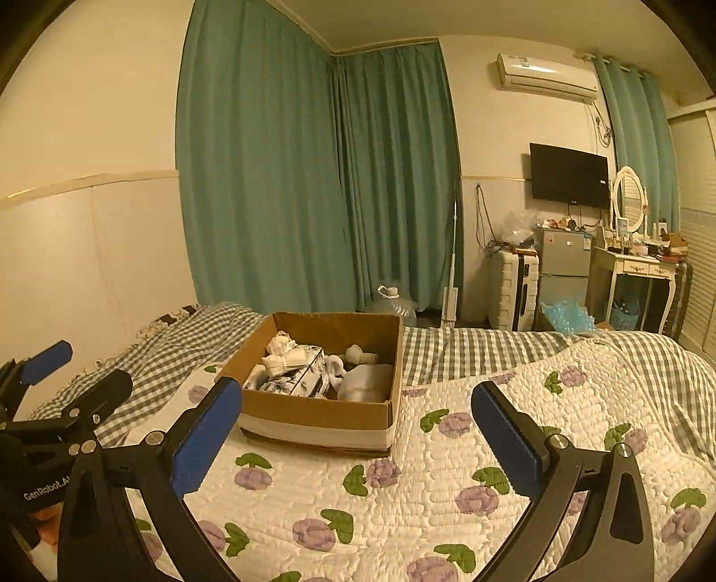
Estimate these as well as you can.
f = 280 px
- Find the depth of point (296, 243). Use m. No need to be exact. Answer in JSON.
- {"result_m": 1.52}
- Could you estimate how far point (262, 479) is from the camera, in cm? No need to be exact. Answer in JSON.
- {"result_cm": 28}
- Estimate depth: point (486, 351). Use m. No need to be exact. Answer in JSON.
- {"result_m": 0.45}
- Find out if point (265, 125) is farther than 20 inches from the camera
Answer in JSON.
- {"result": true}
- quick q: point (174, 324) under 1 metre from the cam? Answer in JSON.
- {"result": true}
